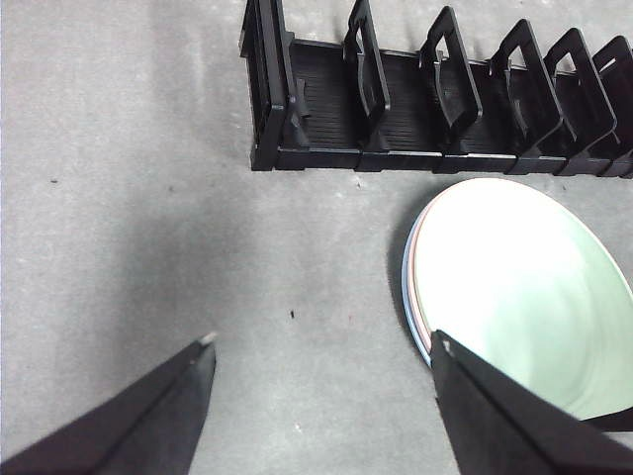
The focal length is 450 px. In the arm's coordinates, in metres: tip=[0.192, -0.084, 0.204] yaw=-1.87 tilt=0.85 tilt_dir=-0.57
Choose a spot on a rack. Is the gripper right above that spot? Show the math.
Rack: at (359, 106)
Going straight down, the gripper lands at: (241, 408)
Error right in the picture ≈ 0.077 m
Error up in the picture ≈ 0.238 m
Picture right, in the arm's axes = (cos(yaw), sin(yaw)) = (cos(-1.87), sin(-1.87)) = (-0.295, -0.956)
Picture up, in the arm's axes = (-sin(yaw), cos(yaw)) = (0.956, -0.295)
Move = error right * picture right + error up * picture up = 0.077 * (-0.295, -0.956) + 0.238 * (0.956, -0.295) = (0.205, -0.144) m
Goal = tip + move = (0.192, -0.084) + (0.205, -0.144) = (0.397, -0.228) m
Distance to move = sqrt(0.205^2 + (-0.144)^2) = 0.251 m
Lined up (within 0.02 m)? 0.251 >= 0.02, so no
